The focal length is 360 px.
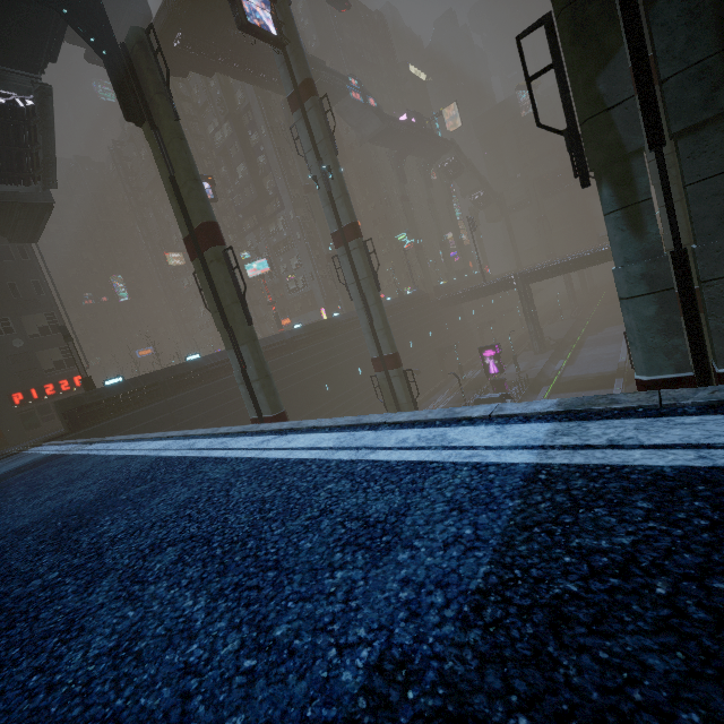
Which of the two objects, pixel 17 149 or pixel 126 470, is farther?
pixel 17 149

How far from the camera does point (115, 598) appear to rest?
239 centimetres

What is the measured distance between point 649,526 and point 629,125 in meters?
8.11

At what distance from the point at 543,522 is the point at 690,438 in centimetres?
110

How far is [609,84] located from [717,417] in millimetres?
7433

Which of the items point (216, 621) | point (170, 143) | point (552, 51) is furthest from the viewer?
point (170, 143)

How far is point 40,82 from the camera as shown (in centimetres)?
1881

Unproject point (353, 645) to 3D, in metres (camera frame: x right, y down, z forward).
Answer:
(-0.03, 1.17, 1.49)

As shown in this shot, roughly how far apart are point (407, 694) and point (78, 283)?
9267 cm

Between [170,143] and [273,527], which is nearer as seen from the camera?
[273,527]

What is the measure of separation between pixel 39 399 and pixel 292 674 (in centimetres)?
3710

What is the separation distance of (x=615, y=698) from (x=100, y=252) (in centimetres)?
9664

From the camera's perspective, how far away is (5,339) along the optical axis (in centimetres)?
2702

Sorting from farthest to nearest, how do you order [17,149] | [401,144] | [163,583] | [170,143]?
[401,144], [17,149], [170,143], [163,583]

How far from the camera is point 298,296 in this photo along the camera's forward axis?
5850cm

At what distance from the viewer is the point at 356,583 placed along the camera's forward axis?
6.00 feet

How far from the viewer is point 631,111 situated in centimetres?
663

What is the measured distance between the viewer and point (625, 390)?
34.1 metres

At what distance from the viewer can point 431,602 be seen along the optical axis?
5.16 ft

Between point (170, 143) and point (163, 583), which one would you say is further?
point (170, 143)

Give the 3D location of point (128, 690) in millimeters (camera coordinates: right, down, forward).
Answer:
(-1051, 1479, 1629)

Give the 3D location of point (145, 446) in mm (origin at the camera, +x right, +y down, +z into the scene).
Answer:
(-4752, 1849, 7941)

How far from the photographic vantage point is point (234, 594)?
2049 mm
